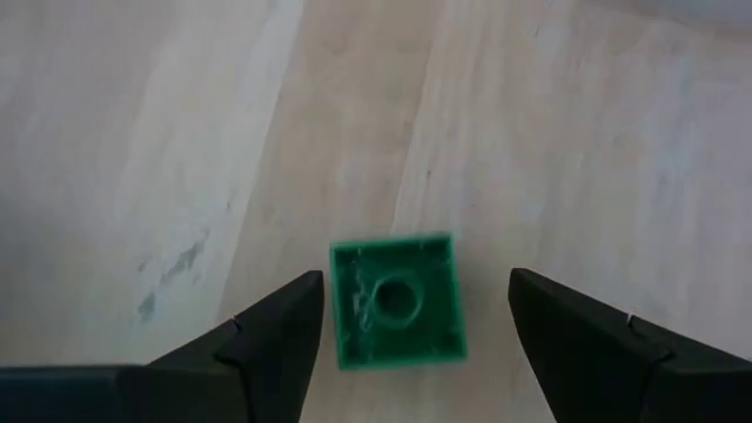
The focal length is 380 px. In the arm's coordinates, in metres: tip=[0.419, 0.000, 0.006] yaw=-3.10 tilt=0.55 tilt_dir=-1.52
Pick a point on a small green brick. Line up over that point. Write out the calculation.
Small green brick: pixel (396, 301)
Spot straight below the gripper: (414, 281)
Offset right in the picture: about -0.005 m
Offset up in the picture: about -0.005 m
Picture right, in the arm's axes = (cos(yaw), sin(yaw)) = (cos(-3.10), sin(-3.10)) = (-0.999, -0.042)
Picture up, in the arm's axes = (-sin(yaw), cos(yaw)) = (0.042, -0.999)
Move = offset right * picture right + offset up * picture up = -0.005 * (-0.999, -0.042) + (-0.005) * (0.042, -0.999) = (0.005, 0.005) m
Goal = tip + move = (0.419, 0.000) + (0.005, 0.005) = (0.424, 0.005) m
Distance to move = sqrt(0.005^2 + 0.005^2) = 0.007 m
Lined up before moving (within 0.02 m)? 0.007 < 0.02, so yes
